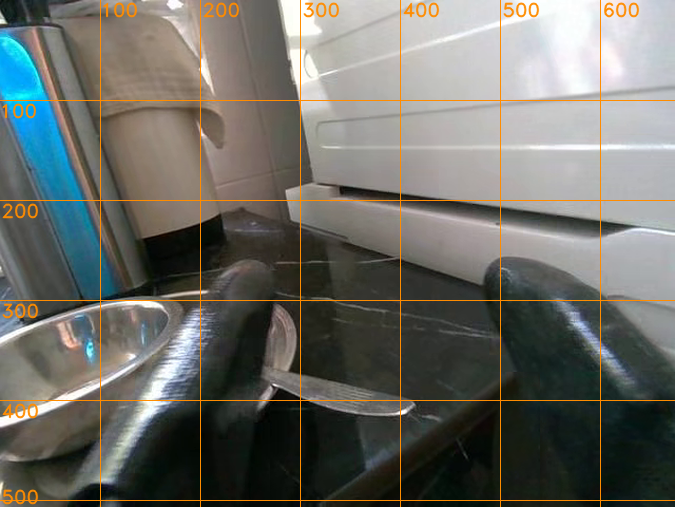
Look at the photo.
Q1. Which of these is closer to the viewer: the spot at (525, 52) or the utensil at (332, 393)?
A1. the utensil at (332, 393)

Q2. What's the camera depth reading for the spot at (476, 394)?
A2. 8.1 inches

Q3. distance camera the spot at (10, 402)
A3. 8.8 inches

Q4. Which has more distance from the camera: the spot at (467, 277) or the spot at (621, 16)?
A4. the spot at (467, 277)

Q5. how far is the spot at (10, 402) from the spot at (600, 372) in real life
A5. 10.9 inches

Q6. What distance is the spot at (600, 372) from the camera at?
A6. 2.5 inches

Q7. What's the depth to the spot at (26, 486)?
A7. 7.3 inches

